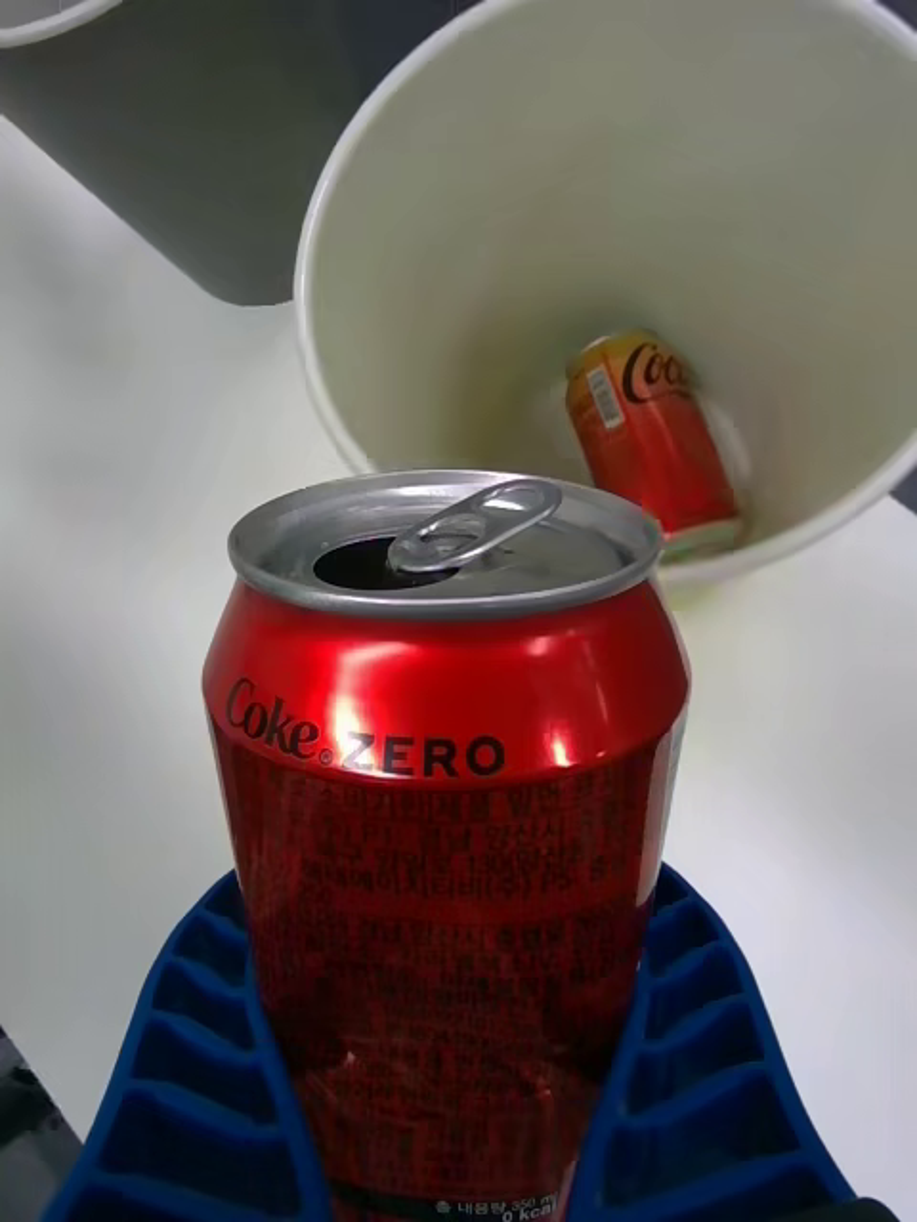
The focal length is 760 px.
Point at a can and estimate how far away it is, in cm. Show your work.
Location: (639, 417)
Edge pixels: (608, 337), (687, 550)
Size in pixels = sqrt((687 - 608)**2 + (550 - 337)**2) = 227 px
Actual size ~ 12.0 cm
Depth = focal length * actual size / size in pixels = 760 * 12.0 / 227 = 40.2 cm
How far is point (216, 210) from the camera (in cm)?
40.0
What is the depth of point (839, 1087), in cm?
37.4
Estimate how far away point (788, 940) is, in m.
0.39
